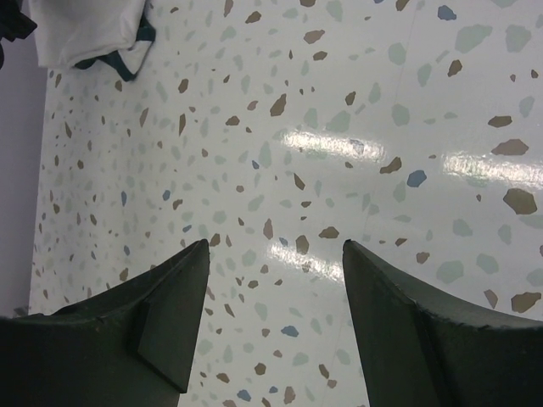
Guess how far point x=199, y=259 is from the lens. A rough figure will do.
Point x=199, y=259 is at a depth of 13 centimeters.
Guess how far point x=164, y=192 is from the lens. A rough figure will do.
Point x=164, y=192 is at a depth of 42 centimeters.
Guess how far point x=132, y=96 is from the lens. A rough figure will do.
Point x=132, y=96 is at a depth of 45 centimeters.
Guess how far point x=510, y=189 is from the lens. A rough figure will do.
Point x=510, y=189 is at a depth of 23 centimeters.
